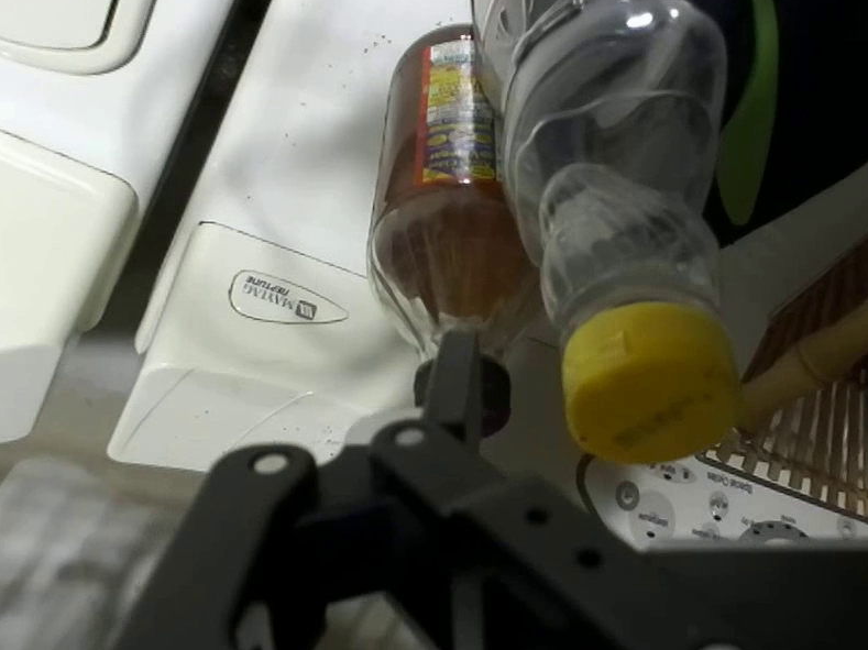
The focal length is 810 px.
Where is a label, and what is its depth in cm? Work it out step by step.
Position in the image: (270, 298)
Opposite edges: (230, 289), (345, 319)
Apparent span = √((345 - 230)² + (319 - 289)²) = 119 px
True span ≈ 6.4 cm
Distance = focal length · true span / apparent span = 810 · 6.4 / 119 = 43.6 cm
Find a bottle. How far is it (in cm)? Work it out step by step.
Position in the image: (602, 47)
Opposite edges: (503, 175), (715, 142)
Apparent span = √((715 - 503)² + (175 - 142)²) = 215 px
True span ≈ 5.6 cm
Distance = focal length · true span / apparent span = 810 · 5.6 / 215 = 21.1 cm
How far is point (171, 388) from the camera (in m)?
0.42
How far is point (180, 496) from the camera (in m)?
0.71
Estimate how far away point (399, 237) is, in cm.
28.3
